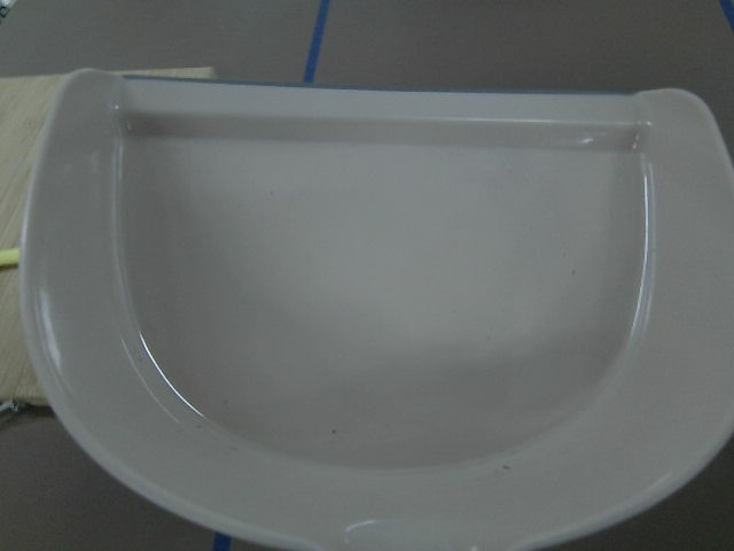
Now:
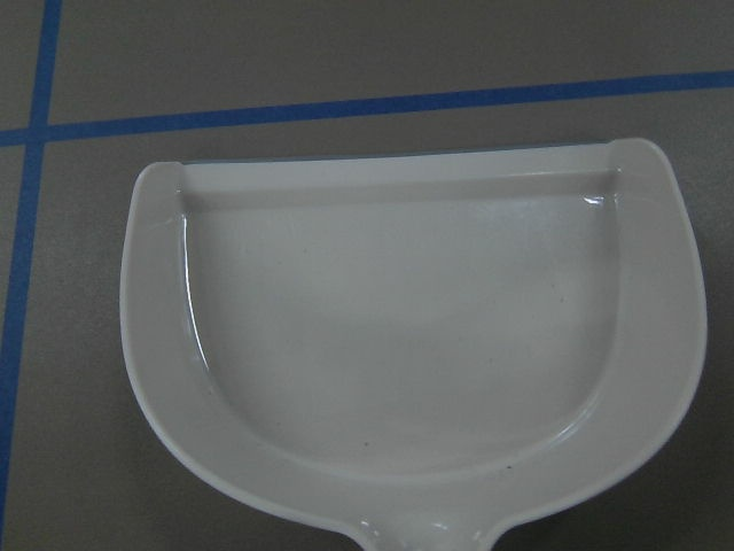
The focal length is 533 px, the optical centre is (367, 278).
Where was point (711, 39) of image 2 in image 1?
out of view
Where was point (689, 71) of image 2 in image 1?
out of view
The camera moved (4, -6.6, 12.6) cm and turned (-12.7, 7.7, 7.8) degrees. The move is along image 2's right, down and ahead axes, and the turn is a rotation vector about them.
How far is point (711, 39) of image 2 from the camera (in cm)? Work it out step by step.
In image 1: out of view, so can't triangulate
Depth: about 28.4 cm
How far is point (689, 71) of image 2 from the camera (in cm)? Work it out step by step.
In image 1: out of view, so can't triangulate
Depth: about 27.9 cm
